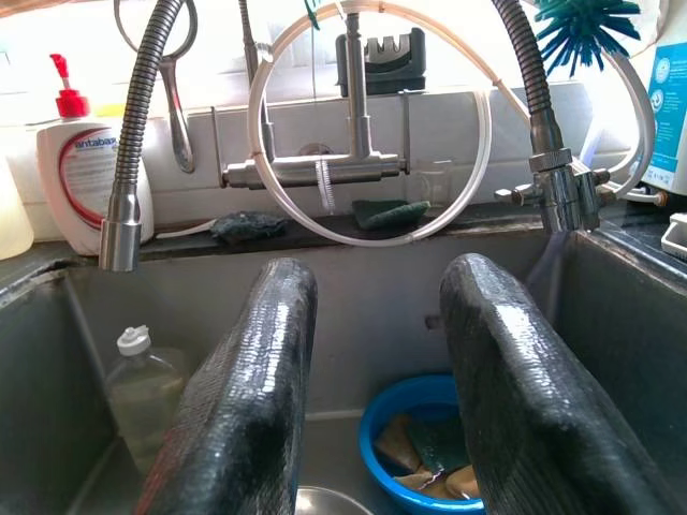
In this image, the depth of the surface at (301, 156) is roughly 0.451 m.
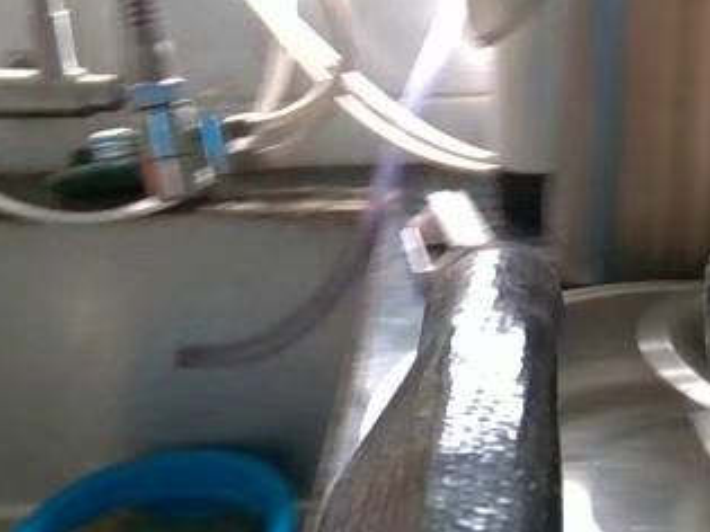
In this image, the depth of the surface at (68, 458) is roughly 0.639 m.
